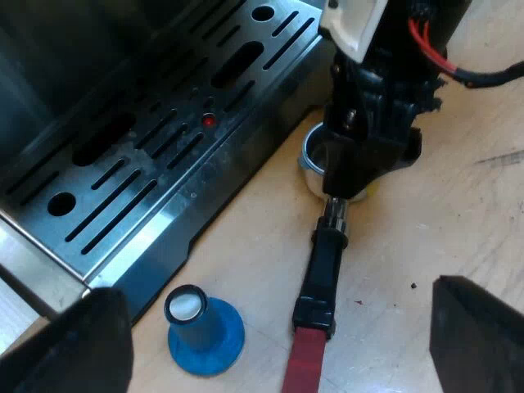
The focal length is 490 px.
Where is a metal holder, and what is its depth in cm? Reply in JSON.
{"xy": [323, 270], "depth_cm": 33.0}
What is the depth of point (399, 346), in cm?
32.6
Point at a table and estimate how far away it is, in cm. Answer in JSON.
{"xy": [426, 237], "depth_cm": 36.3}
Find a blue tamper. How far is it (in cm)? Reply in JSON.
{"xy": [205, 327], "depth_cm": 28.6}
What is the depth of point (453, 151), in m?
0.40
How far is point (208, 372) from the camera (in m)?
0.32
